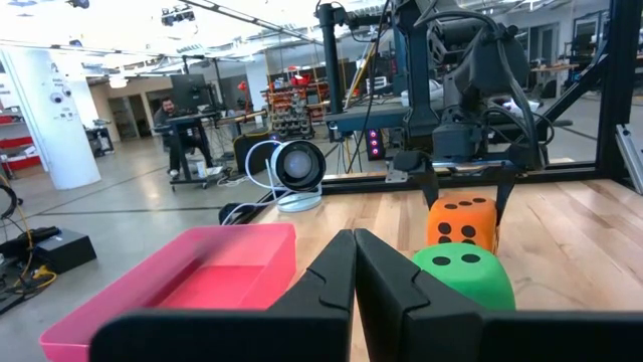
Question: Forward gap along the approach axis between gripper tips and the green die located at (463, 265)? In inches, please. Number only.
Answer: 6.1

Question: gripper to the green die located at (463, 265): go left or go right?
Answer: right

